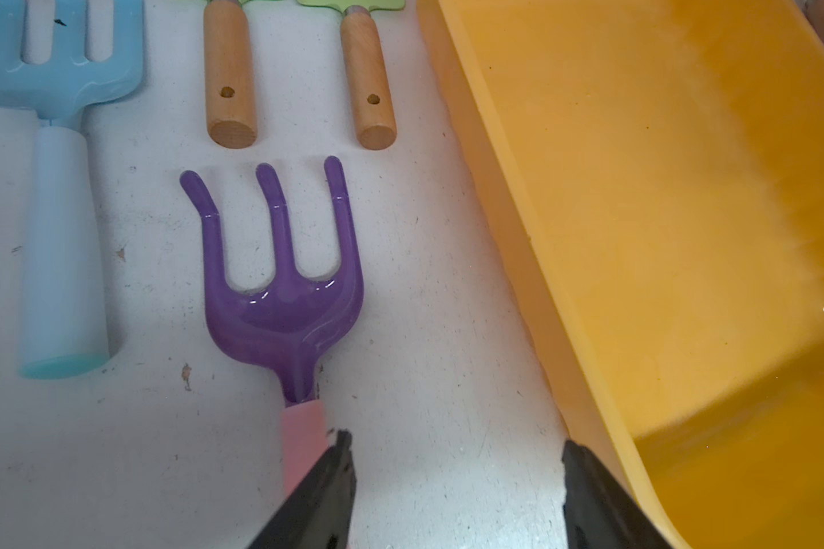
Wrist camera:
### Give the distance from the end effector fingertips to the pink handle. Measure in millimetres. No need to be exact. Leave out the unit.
91

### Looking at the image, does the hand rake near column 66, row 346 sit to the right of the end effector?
nope

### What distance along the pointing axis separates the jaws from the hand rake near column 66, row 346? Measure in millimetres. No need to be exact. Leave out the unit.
52

